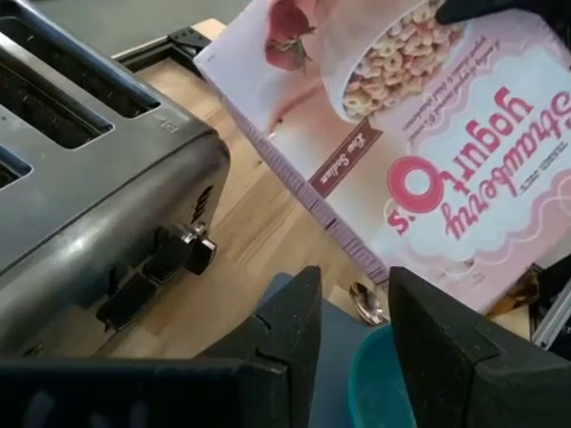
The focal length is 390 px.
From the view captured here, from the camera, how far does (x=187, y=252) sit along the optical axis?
0.291 meters

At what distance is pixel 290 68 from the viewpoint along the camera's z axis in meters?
0.285

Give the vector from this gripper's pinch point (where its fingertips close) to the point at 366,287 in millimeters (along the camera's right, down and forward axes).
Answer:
(89, 79, 403)

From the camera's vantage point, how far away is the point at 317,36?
284mm

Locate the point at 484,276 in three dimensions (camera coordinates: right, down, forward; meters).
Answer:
(0.145, 0.045, 0.265)

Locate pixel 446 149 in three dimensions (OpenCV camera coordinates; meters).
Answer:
(0.118, -0.047, 0.271)

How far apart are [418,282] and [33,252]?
0.193 meters

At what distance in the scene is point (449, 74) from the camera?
0.899 ft

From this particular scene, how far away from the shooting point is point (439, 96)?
10.79 inches

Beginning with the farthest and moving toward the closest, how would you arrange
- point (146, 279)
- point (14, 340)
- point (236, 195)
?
1. point (236, 195)
2. point (146, 279)
3. point (14, 340)

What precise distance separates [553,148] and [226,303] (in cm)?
33.9

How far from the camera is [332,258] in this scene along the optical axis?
1.707 ft

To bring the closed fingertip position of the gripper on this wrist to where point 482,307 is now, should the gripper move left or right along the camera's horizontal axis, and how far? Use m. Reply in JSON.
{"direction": "right", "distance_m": 0.121}

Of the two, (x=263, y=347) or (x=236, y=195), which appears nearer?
(x=263, y=347)

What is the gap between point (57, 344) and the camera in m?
0.235

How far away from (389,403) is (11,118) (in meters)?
0.417

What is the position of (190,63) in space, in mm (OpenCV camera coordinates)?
(-152, -245, 646)

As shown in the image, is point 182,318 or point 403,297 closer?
point 403,297

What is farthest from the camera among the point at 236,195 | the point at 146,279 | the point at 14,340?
the point at 236,195

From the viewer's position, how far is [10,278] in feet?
0.635

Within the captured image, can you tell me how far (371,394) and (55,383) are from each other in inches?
16.87

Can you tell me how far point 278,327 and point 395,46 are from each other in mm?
267

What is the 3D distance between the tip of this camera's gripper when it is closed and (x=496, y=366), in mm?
56

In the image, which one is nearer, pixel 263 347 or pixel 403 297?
pixel 263 347

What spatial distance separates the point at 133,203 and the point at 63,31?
0.171m

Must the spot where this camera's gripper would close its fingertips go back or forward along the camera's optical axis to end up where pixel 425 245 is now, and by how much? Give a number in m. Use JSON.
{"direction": "forward", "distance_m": 0.162}

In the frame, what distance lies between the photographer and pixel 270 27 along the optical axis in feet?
0.929
